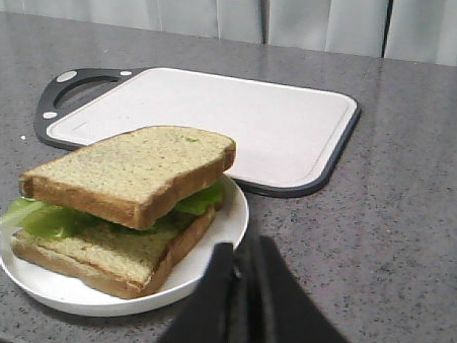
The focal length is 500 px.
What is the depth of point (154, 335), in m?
0.305
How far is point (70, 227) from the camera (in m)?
0.355
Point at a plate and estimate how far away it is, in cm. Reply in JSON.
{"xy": [62, 292], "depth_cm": 33.2}
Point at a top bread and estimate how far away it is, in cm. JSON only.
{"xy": [128, 179], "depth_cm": 33.2}
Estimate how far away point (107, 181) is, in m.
0.330
